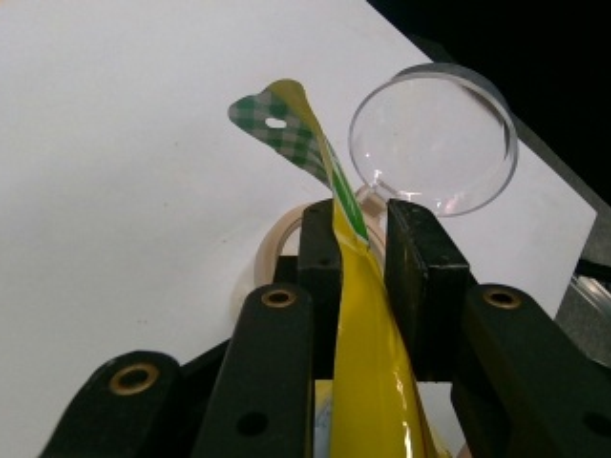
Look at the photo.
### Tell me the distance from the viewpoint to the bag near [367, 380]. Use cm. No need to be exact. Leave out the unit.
7

